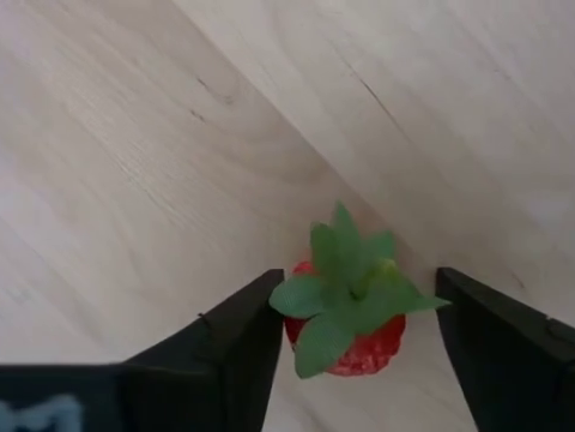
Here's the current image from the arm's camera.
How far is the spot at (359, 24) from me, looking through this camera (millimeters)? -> 96 mm
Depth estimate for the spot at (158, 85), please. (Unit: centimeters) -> 11.4 cm
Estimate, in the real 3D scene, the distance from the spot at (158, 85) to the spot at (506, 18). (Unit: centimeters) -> 9.3 cm
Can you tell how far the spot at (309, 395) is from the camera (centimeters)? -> 12.4 cm
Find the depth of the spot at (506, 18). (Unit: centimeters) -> 8.8 cm
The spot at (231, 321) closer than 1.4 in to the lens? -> no
